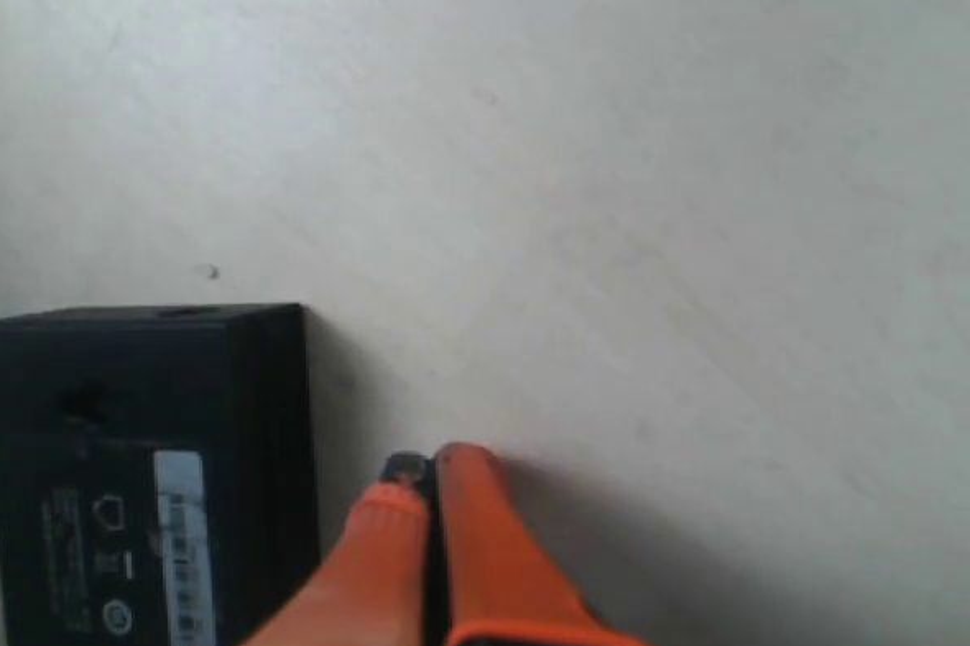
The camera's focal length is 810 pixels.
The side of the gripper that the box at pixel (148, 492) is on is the left.
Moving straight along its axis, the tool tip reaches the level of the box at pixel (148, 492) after 0.2 in.
